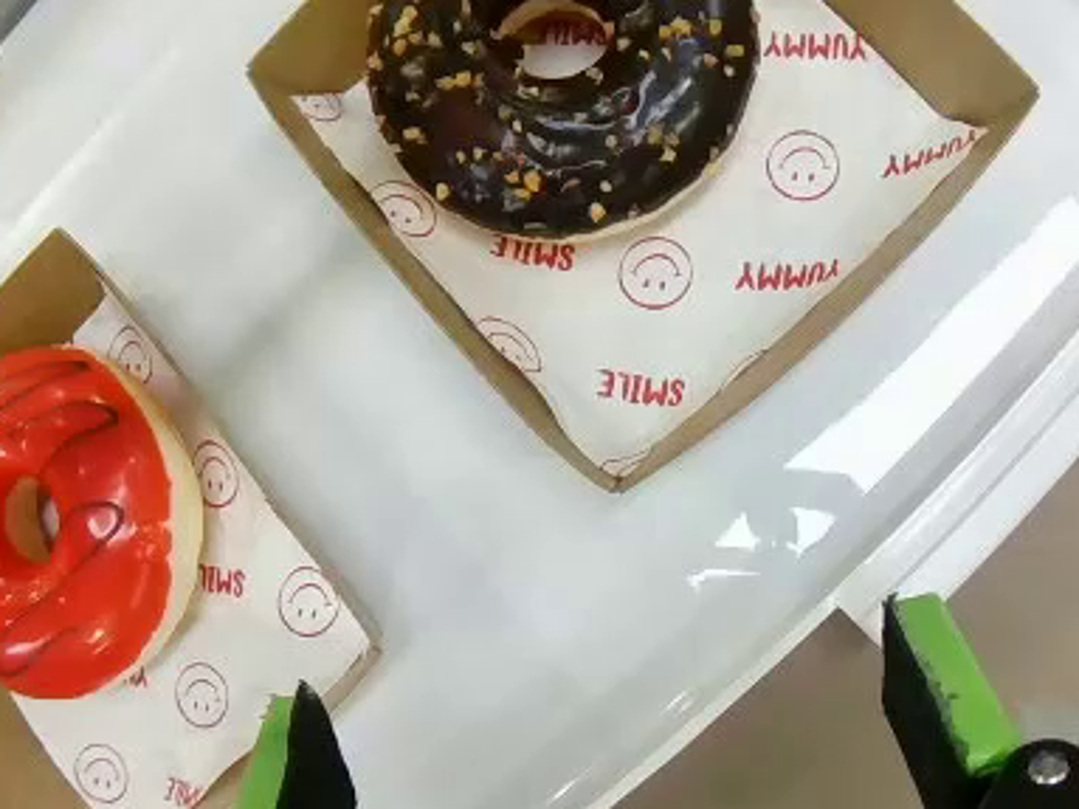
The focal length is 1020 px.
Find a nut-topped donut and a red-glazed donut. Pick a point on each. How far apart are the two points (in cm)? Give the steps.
Nut-topped donut: at (531, 153), depth ≈ 23.0 cm
Red-glazed donut: at (66, 624), depth ≈ 22.5 cm
Difference in the image plane ≈ 15.6 cm
Depth difference = 23.0 − 22.5 = 0.5 cm
Straight-line distance = √(difference in the image plane² + depth difference²) = √(15.6² + 0.5²) = 15.6 cm
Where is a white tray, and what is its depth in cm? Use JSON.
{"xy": [567, 624], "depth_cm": 22.6}
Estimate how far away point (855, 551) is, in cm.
22.0
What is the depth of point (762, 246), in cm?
23.6
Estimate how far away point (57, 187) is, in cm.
27.2
